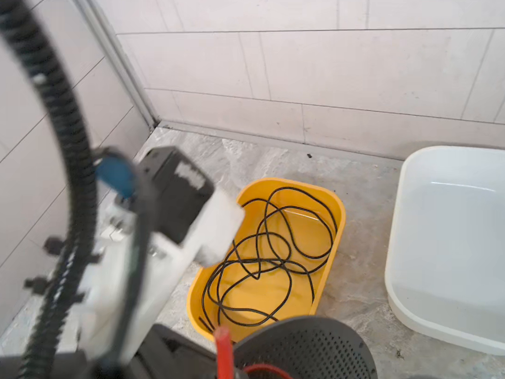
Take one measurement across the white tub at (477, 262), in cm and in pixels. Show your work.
True size ≈ 24.9 cm
Edge pixels: (479, 148), (479, 350)
Apparent size = 350 - 148 = 202 px
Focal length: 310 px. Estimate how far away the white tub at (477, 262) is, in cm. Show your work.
Distance = focal length × true size / apparent size = 310 × 24.9 / 202 = 38.2 cm
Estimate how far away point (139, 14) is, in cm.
58.1
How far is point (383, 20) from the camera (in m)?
0.40
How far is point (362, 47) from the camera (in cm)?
43.6
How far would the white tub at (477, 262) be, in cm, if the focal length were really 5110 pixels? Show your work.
Distance = focal length × true size / apparent size = 5110 × 24.9 / 202 = 629.9 cm
